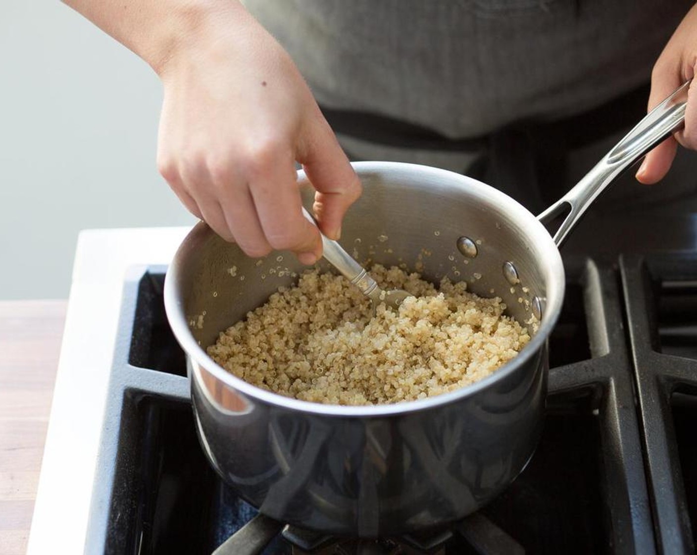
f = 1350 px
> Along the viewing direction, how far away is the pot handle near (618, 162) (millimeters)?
734 millimeters
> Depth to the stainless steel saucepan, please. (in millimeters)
620 millimeters
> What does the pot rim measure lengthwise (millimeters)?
186 millimeters
